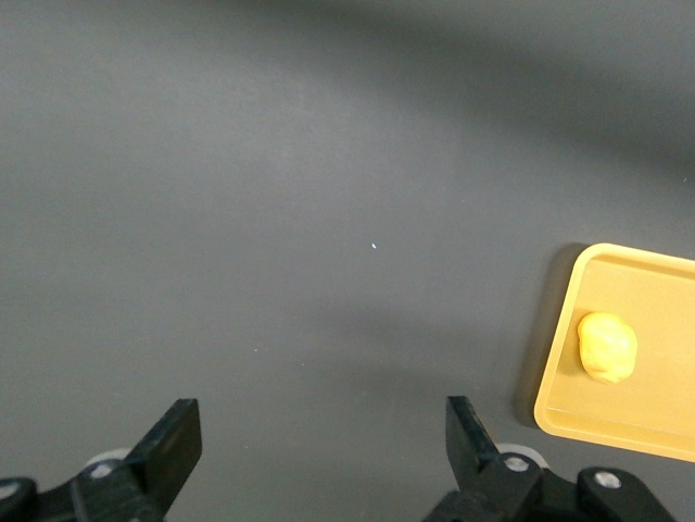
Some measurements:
(1) What's the distance from my viewpoint to the point at (371, 160)? Tell me briefly.
Solution: Somewhere near 53.9 centimetres.
(2) Find the tray. Give the pixel, then the depth in centimeters.
Solution: (559, 380), 57.6 centimetres
(3) Along the viewing direction, how far away is the point at (119, 113)? Tell me briefly.
Solution: It's about 53.3 centimetres away.
